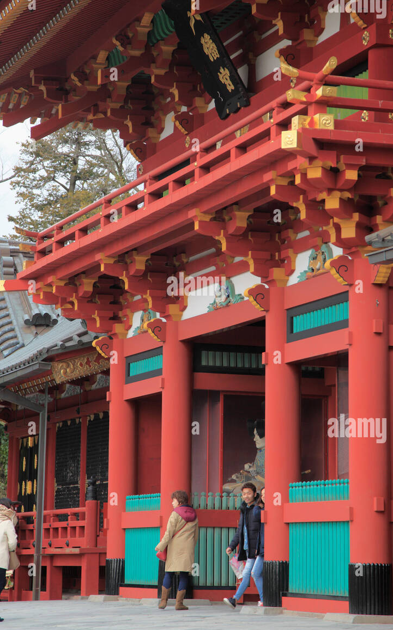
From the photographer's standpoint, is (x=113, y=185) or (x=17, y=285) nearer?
(x=17, y=285)

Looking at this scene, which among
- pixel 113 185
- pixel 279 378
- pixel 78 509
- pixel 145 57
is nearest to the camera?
pixel 279 378

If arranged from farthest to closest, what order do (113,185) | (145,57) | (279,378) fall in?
1. (113,185)
2. (145,57)
3. (279,378)

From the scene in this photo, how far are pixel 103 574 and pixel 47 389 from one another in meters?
3.59

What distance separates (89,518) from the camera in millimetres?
17914

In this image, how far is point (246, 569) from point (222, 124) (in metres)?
6.05

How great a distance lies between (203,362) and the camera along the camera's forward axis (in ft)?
50.6

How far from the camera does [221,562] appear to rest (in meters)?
15.0

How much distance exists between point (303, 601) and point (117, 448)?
5.47 meters

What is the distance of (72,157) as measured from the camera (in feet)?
139

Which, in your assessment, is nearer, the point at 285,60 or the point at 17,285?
the point at 285,60

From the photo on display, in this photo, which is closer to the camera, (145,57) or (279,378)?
(279,378)

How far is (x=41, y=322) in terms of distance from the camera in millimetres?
24187

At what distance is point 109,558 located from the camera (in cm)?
1666

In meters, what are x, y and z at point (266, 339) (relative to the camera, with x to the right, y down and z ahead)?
(0.87, 0.31, 13.17)

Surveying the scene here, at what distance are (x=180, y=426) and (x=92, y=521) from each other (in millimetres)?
3743

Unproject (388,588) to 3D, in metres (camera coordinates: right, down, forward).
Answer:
(1.99, 2.82, 10.92)

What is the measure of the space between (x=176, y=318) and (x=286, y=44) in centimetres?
425

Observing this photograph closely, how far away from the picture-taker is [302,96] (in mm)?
10472

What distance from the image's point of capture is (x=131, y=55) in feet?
50.0

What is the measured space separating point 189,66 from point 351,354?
586 centimetres

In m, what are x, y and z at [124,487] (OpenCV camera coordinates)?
(-1.14, 2.70, 16.57)

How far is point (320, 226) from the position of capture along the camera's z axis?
11.7 metres
